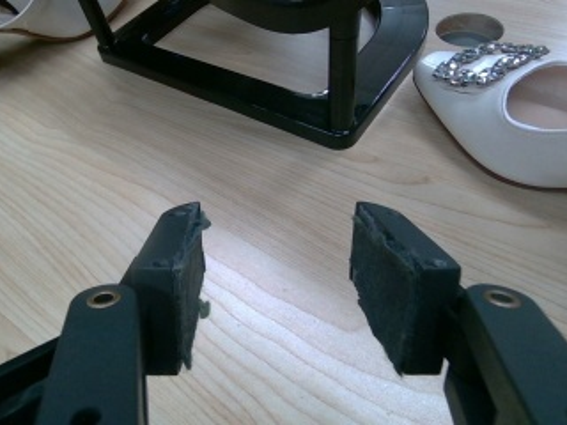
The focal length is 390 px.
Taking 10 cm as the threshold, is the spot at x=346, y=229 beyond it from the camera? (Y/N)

Y.

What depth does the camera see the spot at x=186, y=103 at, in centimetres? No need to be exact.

31 cm.

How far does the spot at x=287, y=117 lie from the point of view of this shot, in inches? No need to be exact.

11 in.

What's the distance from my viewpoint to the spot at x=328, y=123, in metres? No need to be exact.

0.26 m.

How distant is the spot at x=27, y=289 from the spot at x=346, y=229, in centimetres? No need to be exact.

20 cm.

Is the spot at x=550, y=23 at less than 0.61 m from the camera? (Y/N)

Y.

